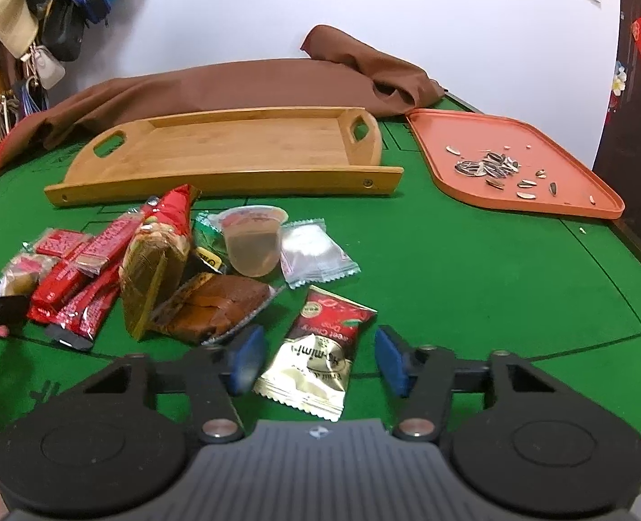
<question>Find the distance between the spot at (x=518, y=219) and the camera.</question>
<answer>0.278 metres</answer>
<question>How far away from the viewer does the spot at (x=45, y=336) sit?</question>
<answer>0.160 metres</answer>
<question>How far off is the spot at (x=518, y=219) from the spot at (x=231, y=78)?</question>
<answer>0.512 metres</answer>
